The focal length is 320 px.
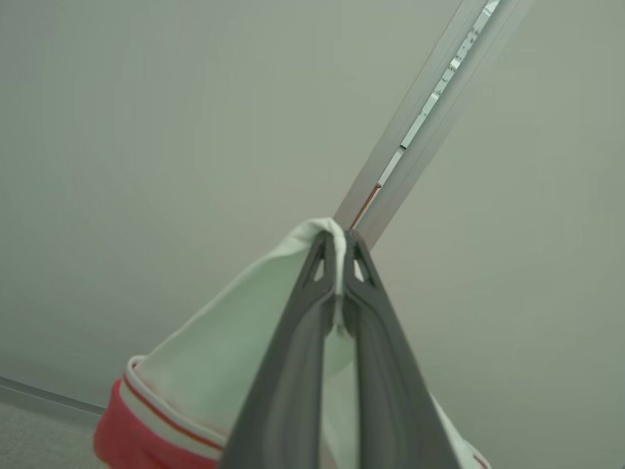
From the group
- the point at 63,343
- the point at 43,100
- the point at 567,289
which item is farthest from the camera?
the point at 567,289

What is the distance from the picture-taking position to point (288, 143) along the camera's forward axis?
1.374 ft

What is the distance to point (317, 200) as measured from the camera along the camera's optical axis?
0.447 metres

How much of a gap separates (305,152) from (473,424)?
0.608 metres

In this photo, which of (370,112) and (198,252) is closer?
(370,112)

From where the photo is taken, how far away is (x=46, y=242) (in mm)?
435

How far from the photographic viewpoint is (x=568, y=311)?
544mm

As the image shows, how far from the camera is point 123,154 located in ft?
1.337

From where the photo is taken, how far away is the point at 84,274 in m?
0.454

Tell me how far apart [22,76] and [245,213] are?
0.308 m

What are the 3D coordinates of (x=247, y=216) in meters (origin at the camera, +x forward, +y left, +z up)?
(0.446, 0.090, 0.026)

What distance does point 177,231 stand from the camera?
44.5cm

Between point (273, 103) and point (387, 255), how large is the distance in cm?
26.9

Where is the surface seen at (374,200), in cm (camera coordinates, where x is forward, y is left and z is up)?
(45.3, -8.9, 4.9)

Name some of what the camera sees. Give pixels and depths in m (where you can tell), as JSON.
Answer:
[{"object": "metal rail", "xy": [433, 109], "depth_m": 0.417}, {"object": "garment", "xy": [203, 364]}]

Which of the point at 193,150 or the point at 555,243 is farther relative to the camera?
the point at 555,243

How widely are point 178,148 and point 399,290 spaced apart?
0.378 meters

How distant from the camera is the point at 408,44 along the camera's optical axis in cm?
38.7
